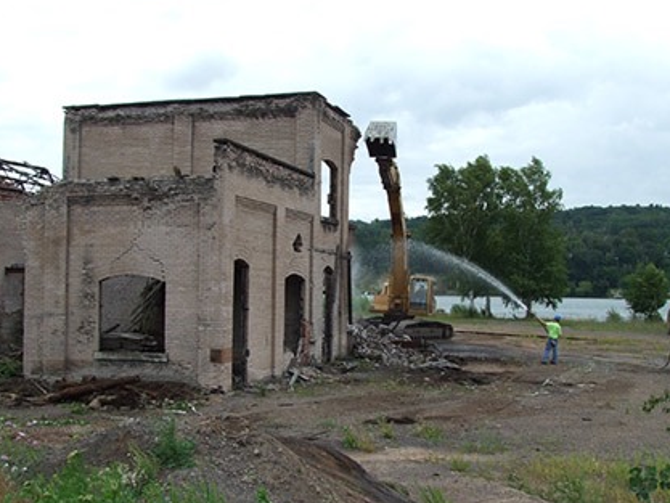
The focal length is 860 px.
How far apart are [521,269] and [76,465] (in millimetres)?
51083

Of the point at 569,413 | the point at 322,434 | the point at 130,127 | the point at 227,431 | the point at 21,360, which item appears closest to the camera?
the point at 227,431

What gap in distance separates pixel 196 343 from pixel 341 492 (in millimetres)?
10723

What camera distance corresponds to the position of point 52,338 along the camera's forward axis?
1848 cm

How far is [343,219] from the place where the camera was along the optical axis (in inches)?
986

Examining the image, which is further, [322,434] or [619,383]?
[619,383]

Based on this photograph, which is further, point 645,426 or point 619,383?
point 619,383

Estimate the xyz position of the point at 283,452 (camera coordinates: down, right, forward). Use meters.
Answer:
(1.84, -0.47, 7.85)

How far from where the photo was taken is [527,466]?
11066 millimetres

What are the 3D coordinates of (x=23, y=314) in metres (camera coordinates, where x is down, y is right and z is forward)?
(1.51, -7.52, 20.59)

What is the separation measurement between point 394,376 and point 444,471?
11.0m

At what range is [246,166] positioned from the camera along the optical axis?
62.8ft

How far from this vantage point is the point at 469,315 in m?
60.4

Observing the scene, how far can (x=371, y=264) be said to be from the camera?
5043 centimetres

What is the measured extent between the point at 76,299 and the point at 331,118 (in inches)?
356

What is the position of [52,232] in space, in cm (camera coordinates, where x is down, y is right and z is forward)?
(-42, -619, 1868)

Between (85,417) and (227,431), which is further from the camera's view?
(85,417)

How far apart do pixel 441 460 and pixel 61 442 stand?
4955mm

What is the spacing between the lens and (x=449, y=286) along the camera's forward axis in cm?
6545

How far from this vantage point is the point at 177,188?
1827cm

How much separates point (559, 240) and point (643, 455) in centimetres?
4682

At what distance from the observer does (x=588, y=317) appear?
63043 millimetres

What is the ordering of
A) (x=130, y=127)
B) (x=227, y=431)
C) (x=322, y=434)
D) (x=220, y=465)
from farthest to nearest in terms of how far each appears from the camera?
(x=130, y=127), (x=322, y=434), (x=227, y=431), (x=220, y=465)
